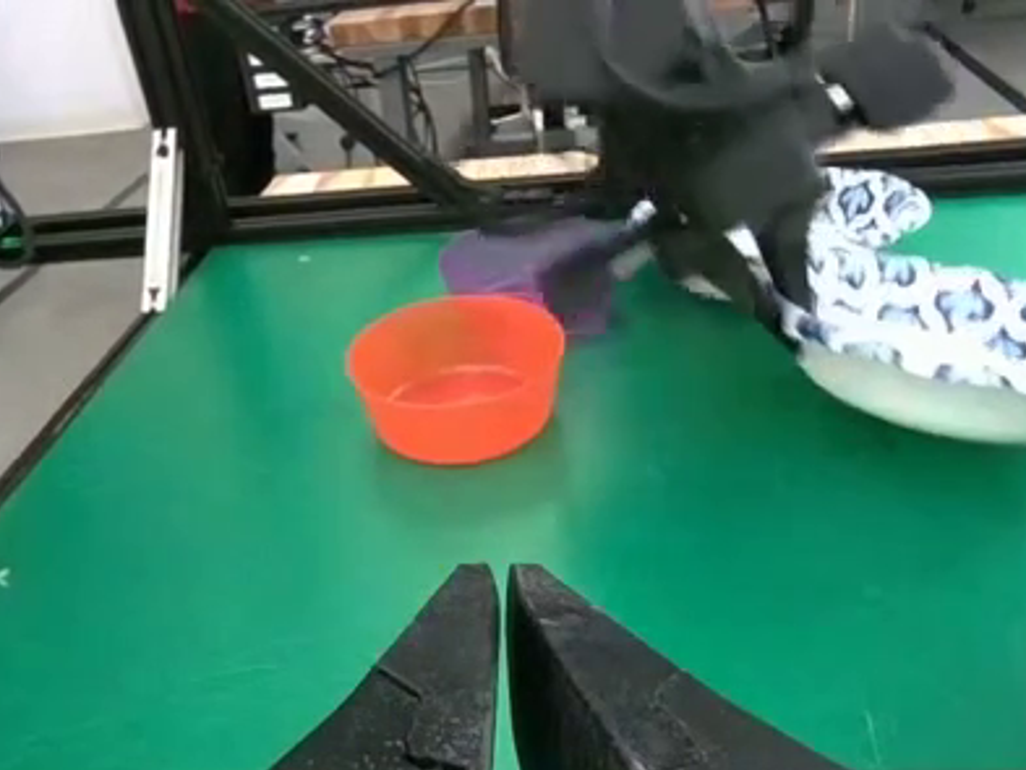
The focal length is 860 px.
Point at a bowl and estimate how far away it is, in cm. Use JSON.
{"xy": [452, 364], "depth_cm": 54.6}
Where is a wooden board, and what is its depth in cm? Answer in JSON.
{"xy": [1022, 126], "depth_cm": 74.8}
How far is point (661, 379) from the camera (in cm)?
51.2
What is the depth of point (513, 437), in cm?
46.9
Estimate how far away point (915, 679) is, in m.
0.31
